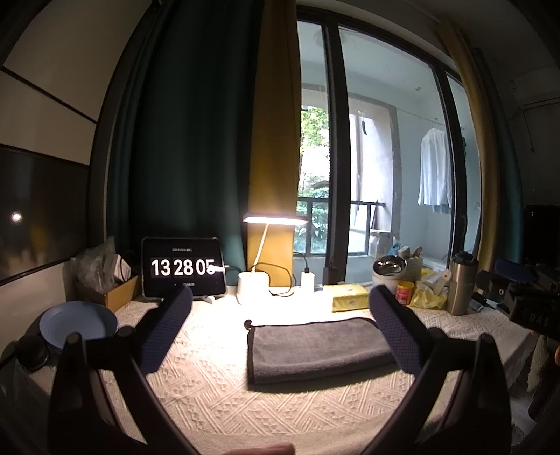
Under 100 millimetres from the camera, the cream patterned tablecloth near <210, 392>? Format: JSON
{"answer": false}

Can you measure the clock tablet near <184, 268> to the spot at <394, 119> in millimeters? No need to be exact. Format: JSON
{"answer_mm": 2822}

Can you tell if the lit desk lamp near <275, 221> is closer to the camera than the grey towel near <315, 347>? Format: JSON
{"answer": false}

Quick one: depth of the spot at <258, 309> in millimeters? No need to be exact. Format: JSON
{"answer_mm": 554}

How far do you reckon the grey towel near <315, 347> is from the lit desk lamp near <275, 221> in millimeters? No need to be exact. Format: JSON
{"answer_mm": 300}

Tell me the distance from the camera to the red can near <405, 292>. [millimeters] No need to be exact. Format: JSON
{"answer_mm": 537}

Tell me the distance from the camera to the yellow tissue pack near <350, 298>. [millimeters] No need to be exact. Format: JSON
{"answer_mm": 546}

